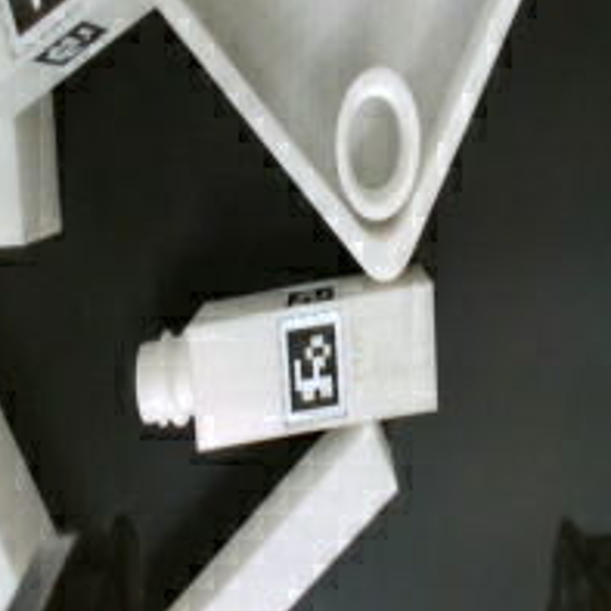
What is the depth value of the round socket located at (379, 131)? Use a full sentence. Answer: In this image, the depth of the round socket located at (379, 131) is roughly 216 millimetres.
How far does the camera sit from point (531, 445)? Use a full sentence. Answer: The distance between the lens and point (531, 445) is 234 millimetres.
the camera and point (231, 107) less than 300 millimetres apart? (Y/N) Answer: Y.
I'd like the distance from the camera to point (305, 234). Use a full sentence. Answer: The estimated depth of point (305, 234) from the camera is 227 millimetres.
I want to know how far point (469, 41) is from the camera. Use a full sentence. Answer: Measured from the camera, point (469, 41) is 209 millimetres away.
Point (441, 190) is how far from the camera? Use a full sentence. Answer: Point (441, 190) sits 223 millimetres from the camera.
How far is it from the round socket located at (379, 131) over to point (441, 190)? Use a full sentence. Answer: Measured in 3D, the distance from the round socket located at (379, 131) to point (441, 190) is 33 millimetres.
